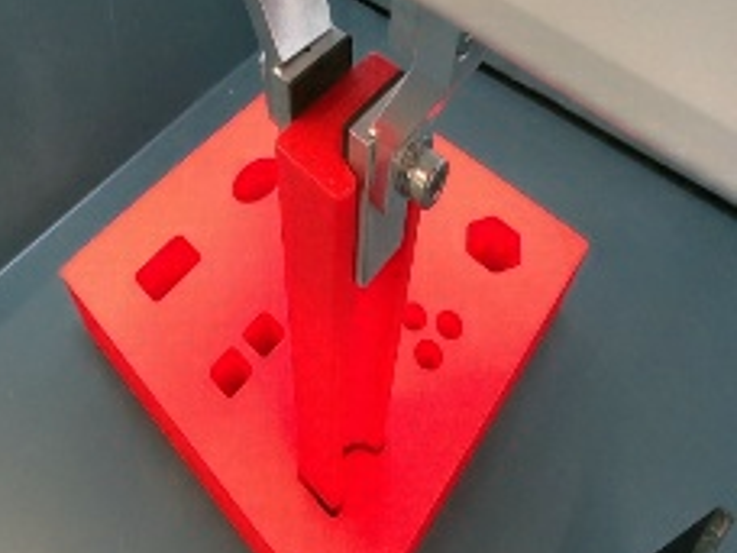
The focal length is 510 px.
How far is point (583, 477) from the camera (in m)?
0.290
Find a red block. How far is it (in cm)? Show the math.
Position in the image: (182, 292)
Endpoints: (199, 151), (467, 458)
Span in the image = √((467 − 199)² + (458 − 151)²) = 408 px
Real span ≈ 22.5 cm
Distance = focal length × real span / span in the image = 510 × 22.5 / 408 = 28.1 cm
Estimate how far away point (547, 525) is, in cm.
27.8
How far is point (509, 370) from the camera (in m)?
0.264
